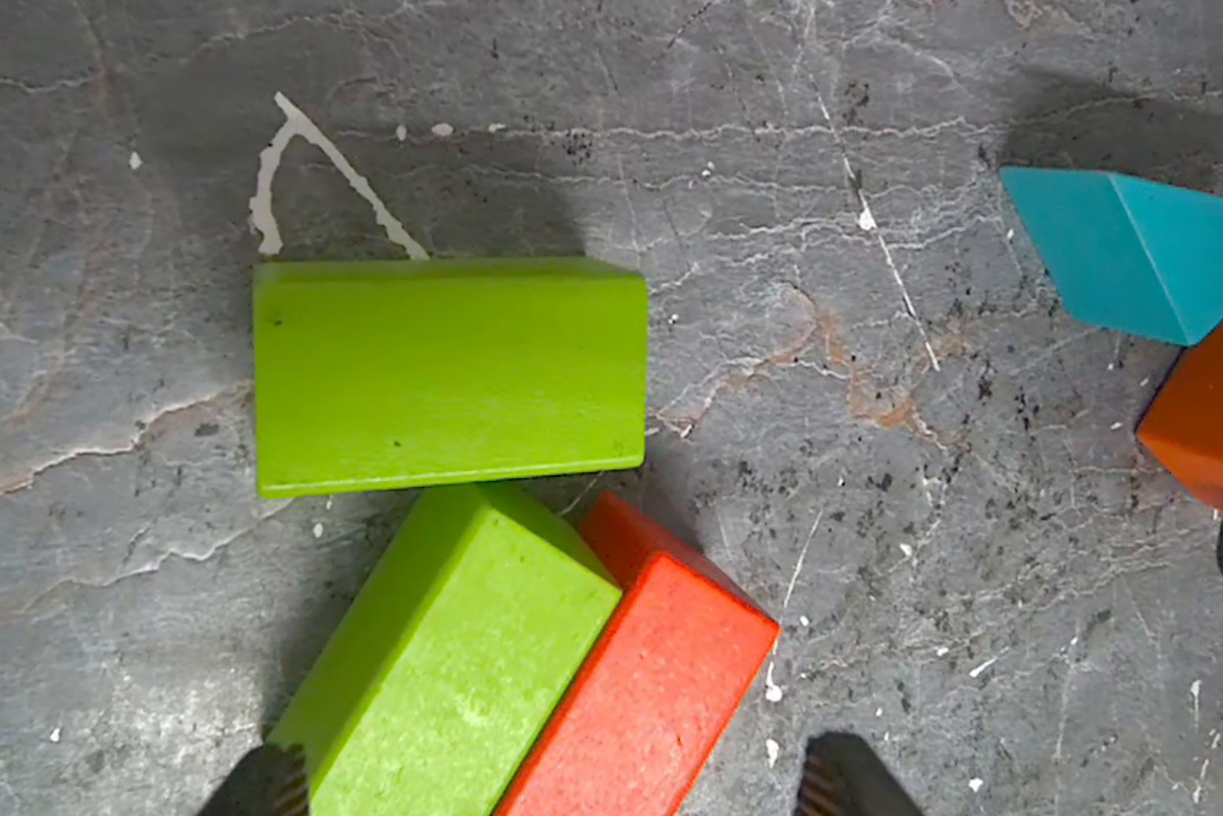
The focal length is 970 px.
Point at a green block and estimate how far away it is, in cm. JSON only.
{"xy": [435, 371], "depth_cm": 14.4}
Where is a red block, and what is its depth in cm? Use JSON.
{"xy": [686, 641], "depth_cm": 16.2}
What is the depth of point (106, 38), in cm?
15.4
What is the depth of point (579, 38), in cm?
17.7
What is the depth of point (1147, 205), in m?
0.181
